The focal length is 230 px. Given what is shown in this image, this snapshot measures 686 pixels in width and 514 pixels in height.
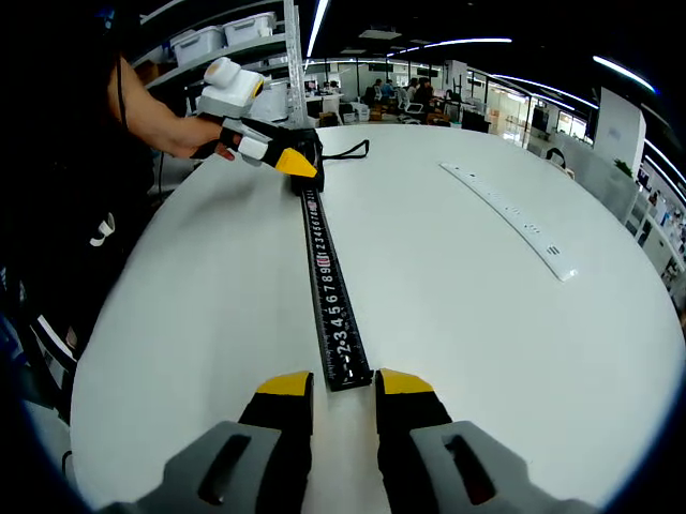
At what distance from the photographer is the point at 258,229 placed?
24.1 cm

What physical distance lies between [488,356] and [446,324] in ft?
0.129

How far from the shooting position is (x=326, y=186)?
0.305 m

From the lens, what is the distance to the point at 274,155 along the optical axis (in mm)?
232

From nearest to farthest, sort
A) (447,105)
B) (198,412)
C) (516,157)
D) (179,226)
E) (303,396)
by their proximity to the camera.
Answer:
(303,396), (198,412), (179,226), (516,157), (447,105)

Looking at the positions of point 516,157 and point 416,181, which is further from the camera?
point 516,157

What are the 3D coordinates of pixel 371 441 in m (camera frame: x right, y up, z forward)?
(0.013, -0.097, 0.095)

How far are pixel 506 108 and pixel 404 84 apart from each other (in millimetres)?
2613

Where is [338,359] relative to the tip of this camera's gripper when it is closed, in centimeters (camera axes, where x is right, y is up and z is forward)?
(-0.9, 0.7, -0.4)

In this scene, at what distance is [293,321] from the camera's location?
0.509ft

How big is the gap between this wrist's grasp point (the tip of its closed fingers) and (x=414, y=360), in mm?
39

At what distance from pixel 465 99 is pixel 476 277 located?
18.469 ft

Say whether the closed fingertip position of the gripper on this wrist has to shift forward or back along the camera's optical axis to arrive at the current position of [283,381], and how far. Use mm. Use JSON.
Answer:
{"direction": "back", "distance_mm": 39}

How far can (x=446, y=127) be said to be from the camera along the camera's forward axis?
69.5 centimetres

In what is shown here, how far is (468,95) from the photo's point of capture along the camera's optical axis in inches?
140.57

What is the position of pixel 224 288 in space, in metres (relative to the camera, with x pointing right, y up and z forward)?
(-0.109, -0.022, 0.180)

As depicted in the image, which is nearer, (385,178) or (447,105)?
(385,178)

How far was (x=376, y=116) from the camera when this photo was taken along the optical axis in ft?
13.430

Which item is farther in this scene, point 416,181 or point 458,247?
point 416,181

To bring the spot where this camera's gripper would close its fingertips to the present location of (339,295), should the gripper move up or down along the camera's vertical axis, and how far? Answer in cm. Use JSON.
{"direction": "up", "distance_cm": 4.0}

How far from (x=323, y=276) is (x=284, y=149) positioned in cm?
16.4

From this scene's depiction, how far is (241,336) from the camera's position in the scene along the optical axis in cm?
14.6

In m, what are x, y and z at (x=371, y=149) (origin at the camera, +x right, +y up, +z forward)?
(0.052, 0.244, 0.435)

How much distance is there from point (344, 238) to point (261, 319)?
0.111 m

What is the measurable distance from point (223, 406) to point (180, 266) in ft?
0.559

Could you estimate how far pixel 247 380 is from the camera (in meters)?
0.123

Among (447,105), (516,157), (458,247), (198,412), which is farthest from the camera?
(447,105)
